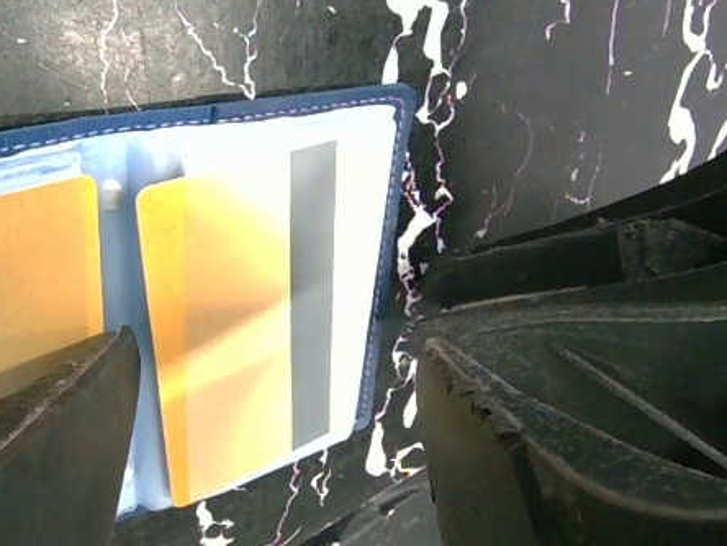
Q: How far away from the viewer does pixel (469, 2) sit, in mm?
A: Looks like 179 millimeters.
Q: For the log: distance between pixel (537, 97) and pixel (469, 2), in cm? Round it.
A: About 5 centimeters.
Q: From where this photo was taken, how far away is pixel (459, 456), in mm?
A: I'd say 118 millimeters.
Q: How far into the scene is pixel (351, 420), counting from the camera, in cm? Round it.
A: About 22 centimeters from the camera.
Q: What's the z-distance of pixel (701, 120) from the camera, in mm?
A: Around 291 millimeters.
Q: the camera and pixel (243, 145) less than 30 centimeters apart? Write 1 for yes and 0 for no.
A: 1
